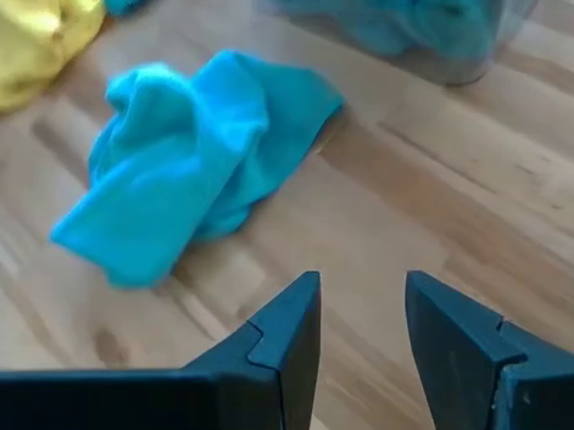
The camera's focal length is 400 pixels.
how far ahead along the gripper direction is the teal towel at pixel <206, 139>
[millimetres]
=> 159 mm.
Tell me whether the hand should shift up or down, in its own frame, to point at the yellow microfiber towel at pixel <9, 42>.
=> Up.
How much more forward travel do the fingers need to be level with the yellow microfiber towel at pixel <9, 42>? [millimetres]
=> 306 mm.
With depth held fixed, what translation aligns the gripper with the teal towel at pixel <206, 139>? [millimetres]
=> Left 91 mm / up 15 mm.
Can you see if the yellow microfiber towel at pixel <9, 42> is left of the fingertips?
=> Yes.
